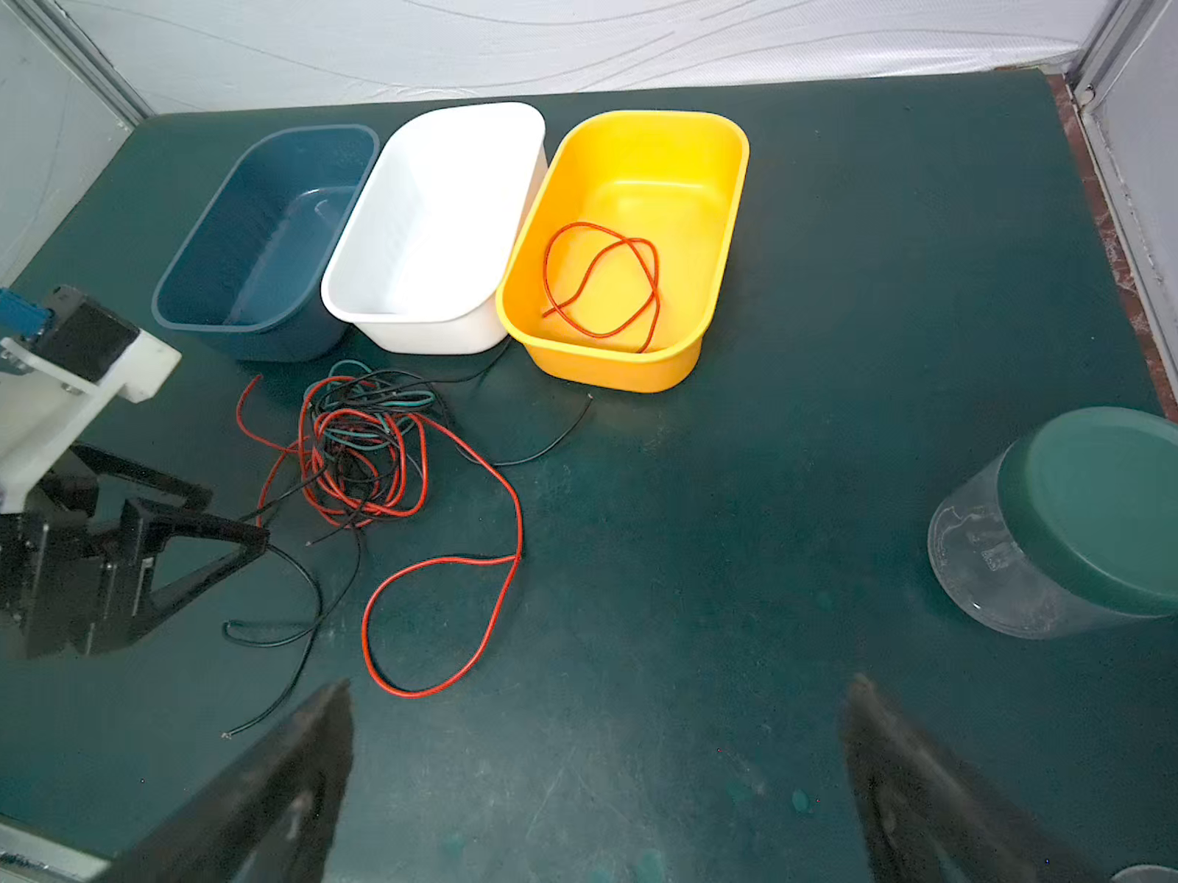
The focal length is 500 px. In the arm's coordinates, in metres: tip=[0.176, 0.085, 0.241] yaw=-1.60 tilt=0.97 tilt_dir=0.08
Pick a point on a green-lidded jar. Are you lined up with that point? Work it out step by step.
Green-lidded jar: at (1105, 525)
Where the gripper would land if it went straight down: (657, 711)
Error right in the image ≈ 0.190 m
Error up in the image ≈ 0.060 m
Image right, in the arm's axes = (cos(yaw), sin(yaw)) = (cos(-1.60), sin(-1.60)) = (-0.029, -1.000)
Image up, in the arm's axes = (-sin(yaw), cos(yaw)) = (1.000, -0.029)
Move = error right * image right + error up * image up = 0.190 * (-0.029, -1.000) + 0.060 * (1.000, -0.029) = (0.054, -0.192) m
New position = tip + move = (0.176, 0.085) + (0.054, -0.192) = (0.230, -0.107) m
Distance to move = sqrt(0.054^2 + (-0.192)^2) = 0.199 m
Lined up (within 0.02 m)? 0.199 >= 0.02, so no
